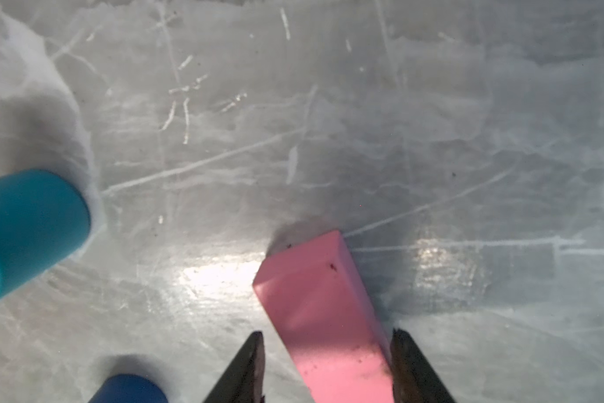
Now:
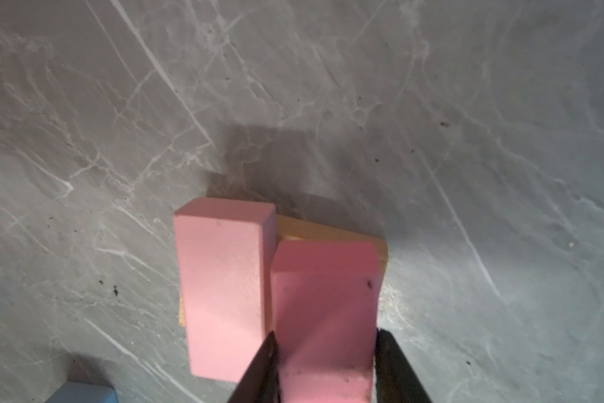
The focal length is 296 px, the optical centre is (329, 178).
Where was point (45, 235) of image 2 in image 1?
out of view
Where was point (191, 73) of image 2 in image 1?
out of view
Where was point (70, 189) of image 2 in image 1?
out of view
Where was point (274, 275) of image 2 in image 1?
moved
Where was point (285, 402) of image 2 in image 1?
moved
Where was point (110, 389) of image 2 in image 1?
out of view
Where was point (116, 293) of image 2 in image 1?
out of view
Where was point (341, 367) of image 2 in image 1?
moved
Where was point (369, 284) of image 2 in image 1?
moved
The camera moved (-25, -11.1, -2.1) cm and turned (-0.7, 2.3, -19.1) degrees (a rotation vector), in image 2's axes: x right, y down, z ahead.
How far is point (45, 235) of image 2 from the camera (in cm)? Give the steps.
Same point in image 1: out of view, so can't triangulate
Estimated depth ≈ 13.7 cm
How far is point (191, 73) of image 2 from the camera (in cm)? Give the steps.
Same point in image 1: out of view, so can't triangulate
Estimated depth ≈ 10.9 cm
